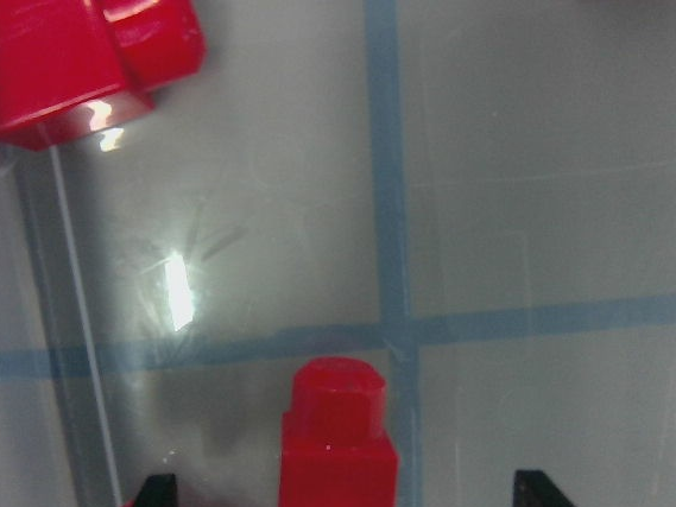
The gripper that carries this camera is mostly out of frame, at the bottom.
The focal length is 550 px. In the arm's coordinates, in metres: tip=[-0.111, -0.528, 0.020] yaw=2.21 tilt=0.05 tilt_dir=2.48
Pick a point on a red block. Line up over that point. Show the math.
Red block: pixel (339, 463)
Where the gripper would land: (341, 484)
Error right in the image ≈ -0.002 m
Error up in the image ≈ 0.013 m
Image right, in the arm's axes = (cos(yaw), sin(yaw)) = (cos(2.21), sin(2.21)) = (-0.597, 0.803)
Image up, in the arm's axes = (-sin(yaw), cos(yaw)) = (-0.803, -0.597)
Move = error right * image right + error up * image up = -0.002 * (-0.597, 0.803) + 0.013 * (-0.803, -0.597) = (-0.009, -0.009) m
New position = tip + move = (-0.111, -0.528) + (-0.009, -0.009) = (-0.120, -0.537) m
Distance to move = sqrt((-0.009)^2 + (-0.009)^2) = 0.013 m
Lined up before the move (within 0.02 m)? 0.013 < 0.02, so yes
